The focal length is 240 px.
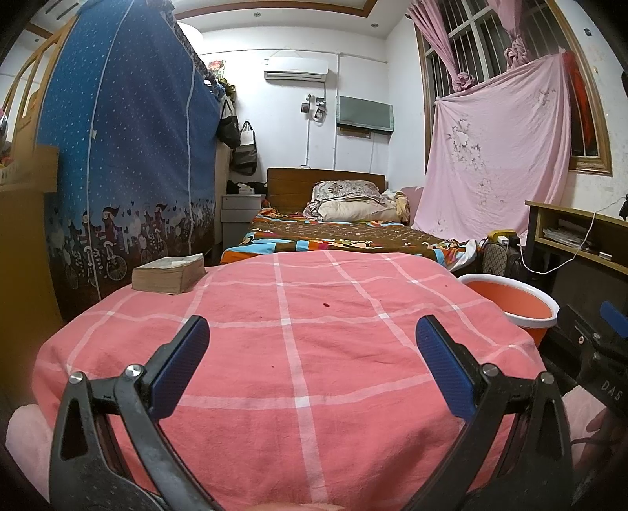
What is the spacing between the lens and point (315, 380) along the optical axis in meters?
0.16

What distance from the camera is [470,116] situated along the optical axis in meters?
1.31

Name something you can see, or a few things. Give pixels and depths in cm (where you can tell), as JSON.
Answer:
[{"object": "thick old book", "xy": [170, 273], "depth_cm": 30.0}, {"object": "bed", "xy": [345, 232]}, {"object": "bin", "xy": [510, 303], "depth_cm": 45.8}, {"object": "cloth", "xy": [314, 354], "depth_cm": 19.1}, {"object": "blue fabric wardrobe", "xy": [130, 157], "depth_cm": 68.3}]

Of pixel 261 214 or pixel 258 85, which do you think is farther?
pixel 258 85

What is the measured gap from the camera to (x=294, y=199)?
2.73m

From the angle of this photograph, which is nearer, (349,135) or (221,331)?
(221,331)

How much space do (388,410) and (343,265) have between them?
317 mm

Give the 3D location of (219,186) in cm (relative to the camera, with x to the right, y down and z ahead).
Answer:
(-87.7, -62.2, 216.7)

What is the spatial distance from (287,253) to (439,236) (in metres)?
1.54

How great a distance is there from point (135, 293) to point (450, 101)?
7.574 ft

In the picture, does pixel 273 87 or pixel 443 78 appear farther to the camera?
pixel 273 87

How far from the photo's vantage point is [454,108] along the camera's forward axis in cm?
146.8

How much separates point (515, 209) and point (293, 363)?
1499 mm

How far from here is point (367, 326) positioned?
0.23 metres

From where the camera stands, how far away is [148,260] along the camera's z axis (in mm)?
869

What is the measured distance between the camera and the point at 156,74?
2.284 ft

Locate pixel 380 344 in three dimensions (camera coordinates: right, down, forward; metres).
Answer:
(0.064, 0.085, 0.202)

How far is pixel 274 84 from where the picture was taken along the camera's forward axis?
2.48m
